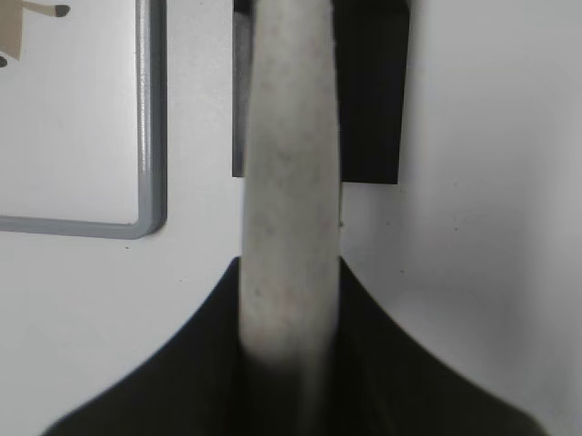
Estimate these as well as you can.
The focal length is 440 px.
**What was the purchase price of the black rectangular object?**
The purchase price of the black rectangular object cannot be determined from the photo.

**When you look at this photo, can you tell me which of the two, the spot at pixel (140, 76) or the spot at pixel (291, 334), is positioned farther away from the camera that took it?**
That would be the spot at pixel (140, 76).

**Does the spot at (291, 228) or the spot at pixel (490, 179) sit farther from the camera?**
My answer is the spot at pixel (490, 179).

**Tell me whether the spot at pixel (416, 31) is closer to the camera than the spot at pixel (542, 419).**
Yes.

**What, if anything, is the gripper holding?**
The gripper appears to be holding a long, pale grey object that is out of focus.

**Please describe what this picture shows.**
The picture shows a blurry, long, pale grey object in front of a dark gripper, above a white surface with a black rectangular object and part of a white, grey-edged board at the upper left.

